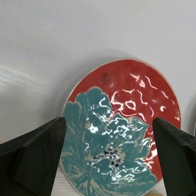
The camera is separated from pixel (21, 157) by 0.08 metres.
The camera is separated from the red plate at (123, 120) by 0.27 metres.
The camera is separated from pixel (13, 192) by 0.08 metres.
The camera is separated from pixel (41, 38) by 0.23 metres.
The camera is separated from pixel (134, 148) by 0.28 metres.
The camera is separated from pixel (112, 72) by 0.25 metres.
